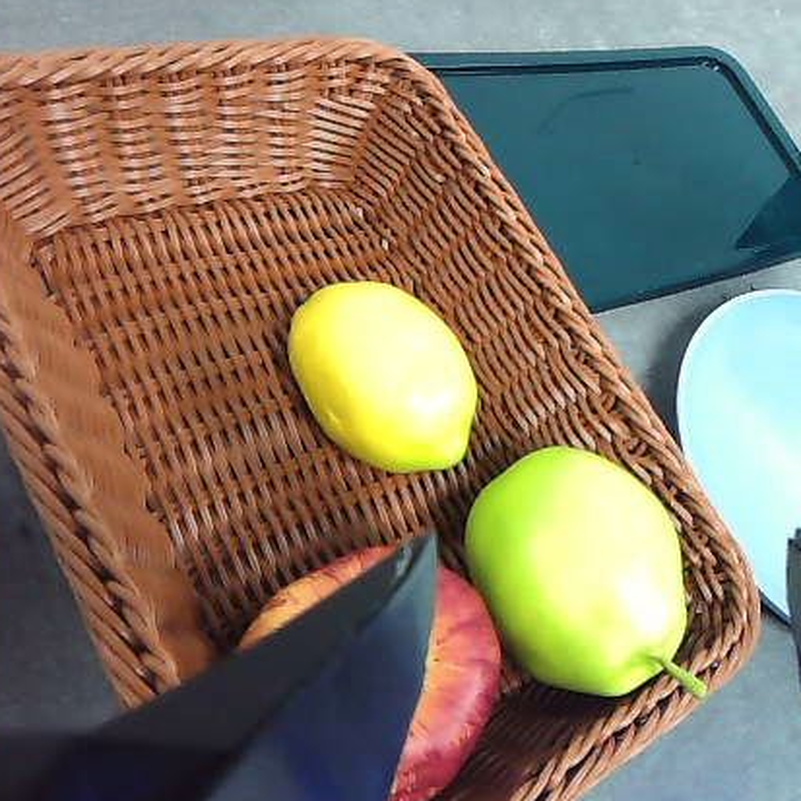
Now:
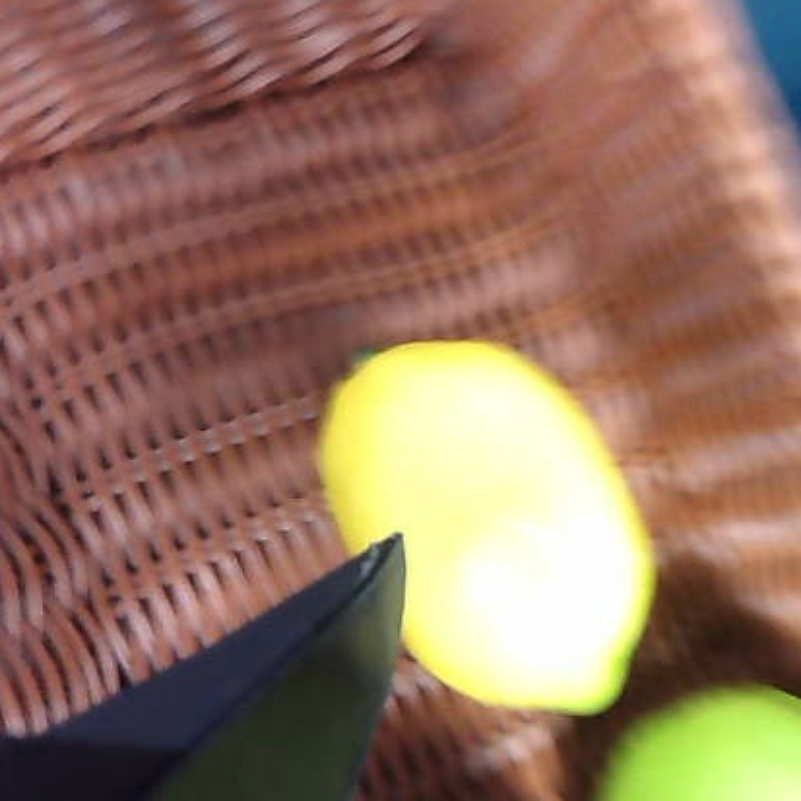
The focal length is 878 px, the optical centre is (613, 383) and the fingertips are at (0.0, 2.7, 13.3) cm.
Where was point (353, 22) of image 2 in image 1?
[267, 171]
